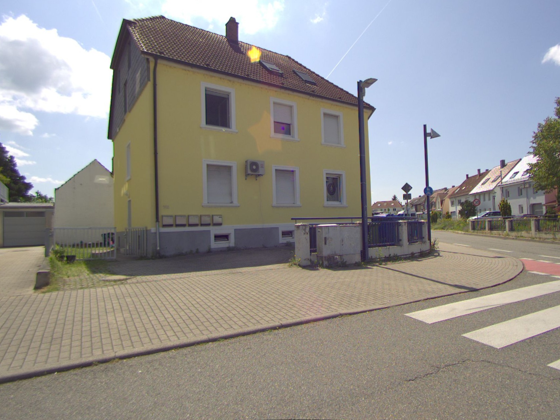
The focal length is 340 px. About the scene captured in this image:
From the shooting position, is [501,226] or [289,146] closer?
[289,146]

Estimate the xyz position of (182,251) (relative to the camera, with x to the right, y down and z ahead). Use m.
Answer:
(-3.65, 1.51, 13.22)

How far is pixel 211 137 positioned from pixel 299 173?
453 centimetres

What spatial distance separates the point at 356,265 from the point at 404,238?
11.8 feet

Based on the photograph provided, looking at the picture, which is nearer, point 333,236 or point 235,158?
point 333,236

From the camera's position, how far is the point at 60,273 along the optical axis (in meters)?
8.27

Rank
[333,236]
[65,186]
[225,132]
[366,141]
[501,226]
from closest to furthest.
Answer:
[333,236] < [225,132] < [366,141] < [501,226] < [65,186]

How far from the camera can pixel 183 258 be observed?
36.3 feet

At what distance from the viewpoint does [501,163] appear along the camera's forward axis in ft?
221

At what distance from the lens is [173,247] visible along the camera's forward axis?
13.2 metres

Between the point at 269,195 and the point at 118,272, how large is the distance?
27.7ft

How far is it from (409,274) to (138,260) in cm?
812

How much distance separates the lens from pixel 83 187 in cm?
2605

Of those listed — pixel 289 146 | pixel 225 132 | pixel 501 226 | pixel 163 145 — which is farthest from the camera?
pixel 501 226

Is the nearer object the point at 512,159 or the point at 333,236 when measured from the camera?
the point at 333,236

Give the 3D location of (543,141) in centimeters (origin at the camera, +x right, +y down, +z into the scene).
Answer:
(1536, -383, 1919)

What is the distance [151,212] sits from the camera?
12927 millimetres

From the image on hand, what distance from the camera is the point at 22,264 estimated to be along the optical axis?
10669mm

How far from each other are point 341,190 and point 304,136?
11.1 ft

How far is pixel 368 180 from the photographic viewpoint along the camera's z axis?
18977 mm

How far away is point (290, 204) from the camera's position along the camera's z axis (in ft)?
53.2

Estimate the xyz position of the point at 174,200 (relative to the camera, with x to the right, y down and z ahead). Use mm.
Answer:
(-4006, -353, 13388)

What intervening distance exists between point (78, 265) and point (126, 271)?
2.84 meters
